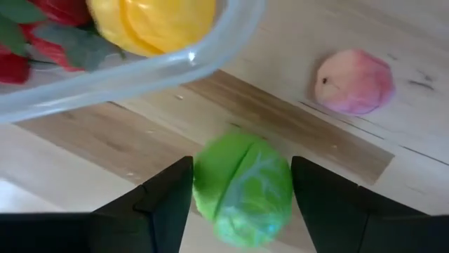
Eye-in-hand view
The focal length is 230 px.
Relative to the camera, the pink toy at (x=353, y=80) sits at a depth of 9 cm.
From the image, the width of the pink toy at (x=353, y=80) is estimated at 3 cm.
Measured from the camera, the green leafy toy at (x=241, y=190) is 9 cm away.
